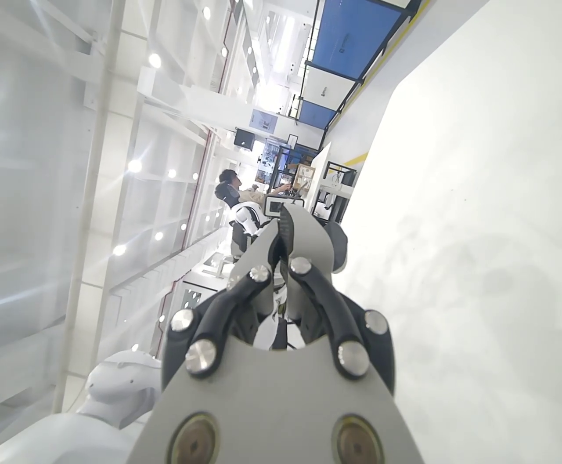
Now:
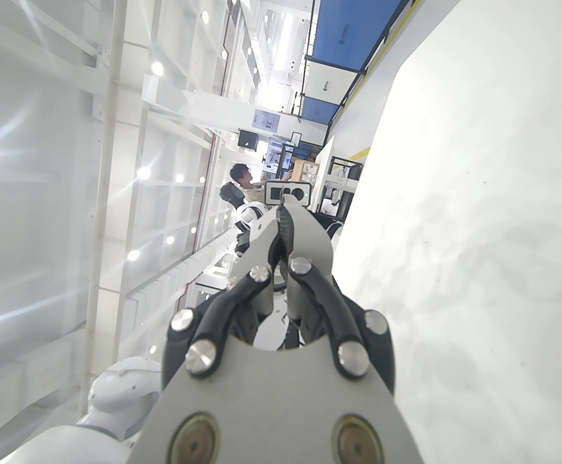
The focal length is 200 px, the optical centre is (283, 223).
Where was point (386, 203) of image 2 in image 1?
[379, 211]
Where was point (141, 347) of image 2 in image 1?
[123, 345]
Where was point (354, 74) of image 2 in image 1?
[352, 82]
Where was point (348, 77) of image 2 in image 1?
[346, 85]
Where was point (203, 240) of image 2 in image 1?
[193, 237]
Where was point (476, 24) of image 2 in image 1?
[468, 55]
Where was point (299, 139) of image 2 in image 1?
[295, 142]
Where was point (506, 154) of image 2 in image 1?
[487, 176]
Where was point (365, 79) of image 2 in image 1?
[362, 88]
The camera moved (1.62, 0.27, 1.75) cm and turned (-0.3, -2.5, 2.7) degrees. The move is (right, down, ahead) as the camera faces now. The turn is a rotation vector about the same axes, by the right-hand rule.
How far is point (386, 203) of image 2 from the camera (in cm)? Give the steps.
In image 1: (379, 211)
Lens distortion: small
Without the rotation = (379, 211) rotated by (0.3, 2.5, -2.7) degrees = (389, 205)
Parallax in x = 389 - 386 = 3 px, too small to triangulate
Depth ≈ 39.4 cm
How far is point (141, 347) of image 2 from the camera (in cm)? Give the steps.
In image 1: (123, 345)
Lens distortion: small
Without the rotation = (123, 345) rotated by (0.3, 2.5, -2.7) degrees = (143, 347)
Parallax in x = 143 - 141 = 2 px, too small to triangulate
Depth ≈ 503.2 cm
